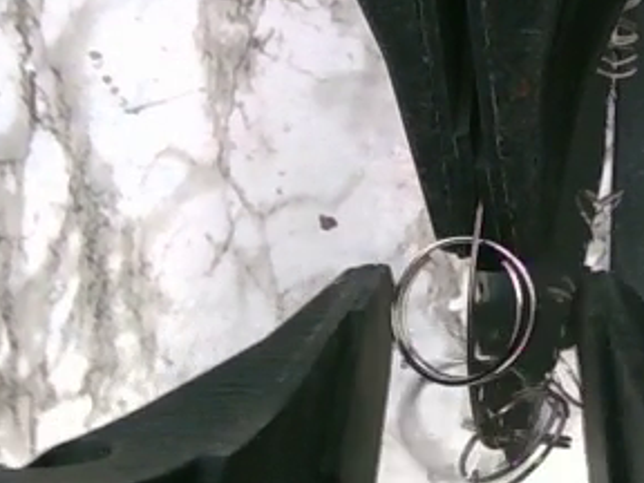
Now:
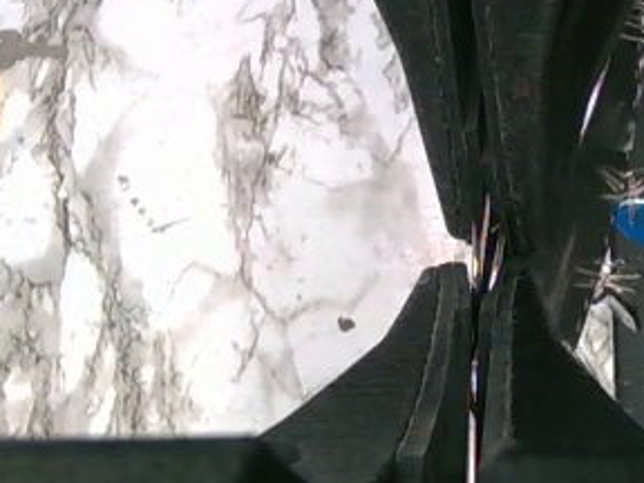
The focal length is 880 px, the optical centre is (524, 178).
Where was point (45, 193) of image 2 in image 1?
[11, 65]
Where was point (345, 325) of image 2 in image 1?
[326, 223]
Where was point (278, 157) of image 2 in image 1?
[263, 41]
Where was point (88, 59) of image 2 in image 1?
out of view
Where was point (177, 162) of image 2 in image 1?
[155, 40]
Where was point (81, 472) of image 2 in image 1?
on the gripper
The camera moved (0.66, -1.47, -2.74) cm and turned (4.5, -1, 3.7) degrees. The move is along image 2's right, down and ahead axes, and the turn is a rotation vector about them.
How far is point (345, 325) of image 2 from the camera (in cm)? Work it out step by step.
In image 1: (326, 223)
Lens distortion: small
Corrected for the turn = (326, 223) rotated by (-4.5, 1, -3.7) degrees = (346, 305)
Disparity in y = 305 - 325 = -20 px
Pixels from centre = 305 - 178 = 127 px
Depth = (focal length * move down - pixels from centre * move ahead) / disparity = (880 * (-1.47) - 127 * (-2.74)) / (-20) = (-1293.6 - (-347.98)) / (-20) = -945.62 / (-20) = 47.3 cm
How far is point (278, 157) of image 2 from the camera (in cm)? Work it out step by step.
In image 1: (263, 41)
Lens distortion: small
Corrected for the turn = (263, 41) rotated by (-4.5, 1, -3.7) degrees = (276, 128)
Disparity in y = 128 - 157 = -29 px
Pixels from centre = 128 - 178 = -50 px
Depth = (focal length * move down - pixels from centre * move ahead) / disparity = (880 * (-1.47) - (-50) * (-2.74)) / (-29) = (-1293.6 - 137) / (-29) = -1430.6 / (-29) = 49.3 cm
